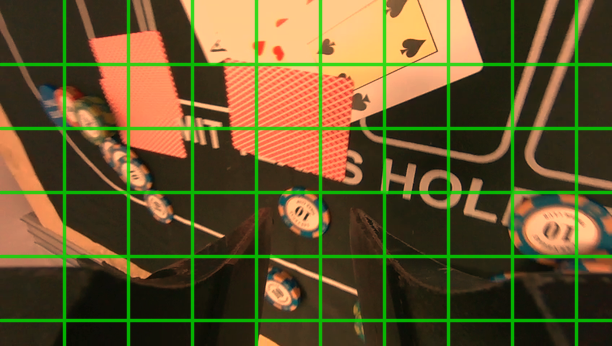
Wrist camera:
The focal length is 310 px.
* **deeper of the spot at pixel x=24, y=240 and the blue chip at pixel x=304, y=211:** The spot at pixel x=24, y=240
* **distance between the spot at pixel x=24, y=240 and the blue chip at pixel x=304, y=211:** 716 mm
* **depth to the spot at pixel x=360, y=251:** 116 mm
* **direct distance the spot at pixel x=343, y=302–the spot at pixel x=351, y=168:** 122 mm
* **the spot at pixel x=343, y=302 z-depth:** 250 mm
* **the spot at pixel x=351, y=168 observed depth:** 188 mm
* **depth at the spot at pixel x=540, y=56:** 122 mm
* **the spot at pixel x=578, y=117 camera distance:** 124 mm
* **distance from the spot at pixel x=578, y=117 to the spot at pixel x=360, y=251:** 103 mm
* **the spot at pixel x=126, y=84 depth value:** 259 mm
